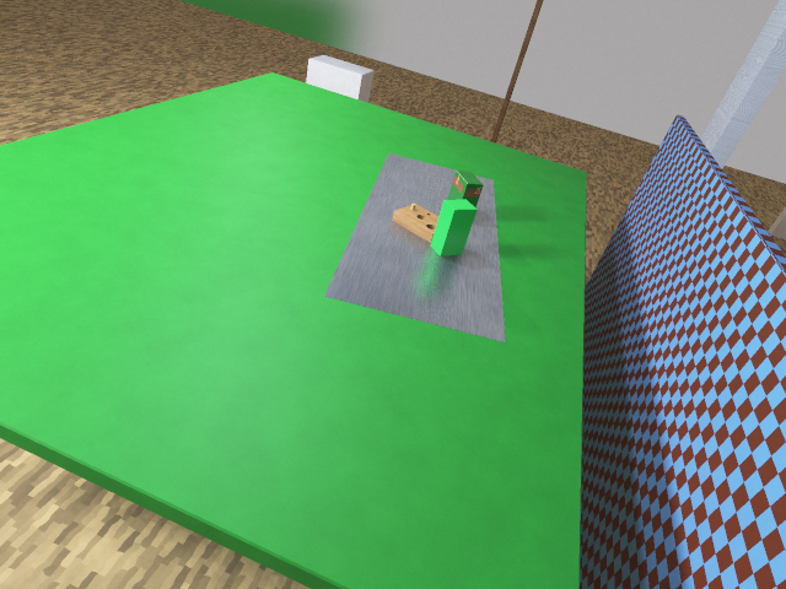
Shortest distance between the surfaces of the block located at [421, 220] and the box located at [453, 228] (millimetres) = 11
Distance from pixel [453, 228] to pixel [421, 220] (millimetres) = 108
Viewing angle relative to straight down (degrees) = 55
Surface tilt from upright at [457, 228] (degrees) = 0
